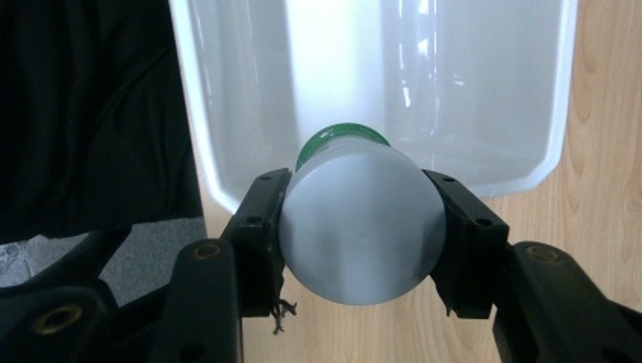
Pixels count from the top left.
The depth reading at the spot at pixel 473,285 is 8 cm.
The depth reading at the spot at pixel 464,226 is 7 cm.
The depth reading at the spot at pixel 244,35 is 26 cm.
